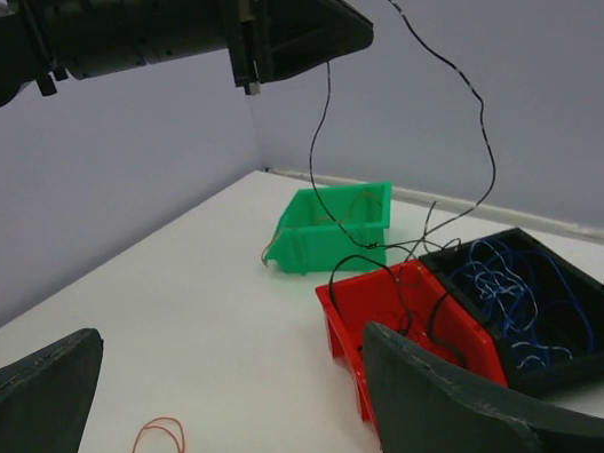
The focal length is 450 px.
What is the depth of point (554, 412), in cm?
7.7
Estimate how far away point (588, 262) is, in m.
0.537
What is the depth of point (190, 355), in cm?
58.0
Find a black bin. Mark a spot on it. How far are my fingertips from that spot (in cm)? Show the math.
Where the fingertips would meet: at (230, 336), depth ~ 14.9 cm
Black bin: at (559, 326), depth ~ 46.1 cm
Forward = object depth - fingertip depth = 46.1 - 14.9 = 31.2 cm
Right of the fingertips ~ 32.9 cm
Down from the fingertips ~ 3.1 cm
Straight-line distance = sqrt(forward**2 + right**2 + down**2) = sqrt(31.2**2 + 32.9**2 + 3.1**2) = 45.4 cm
